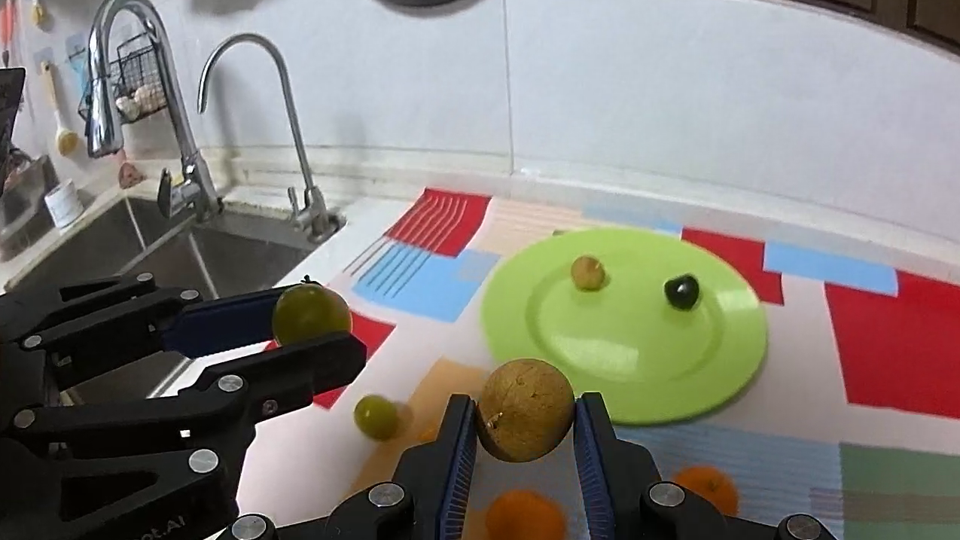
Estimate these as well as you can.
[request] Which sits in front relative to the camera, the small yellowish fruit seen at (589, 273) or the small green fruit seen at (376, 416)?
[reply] the small green fruit
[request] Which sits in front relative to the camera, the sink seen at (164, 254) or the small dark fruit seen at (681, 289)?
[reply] the small dark fruit
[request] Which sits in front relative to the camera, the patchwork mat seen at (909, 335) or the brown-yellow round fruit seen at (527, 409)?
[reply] the brown-yellow round fruit
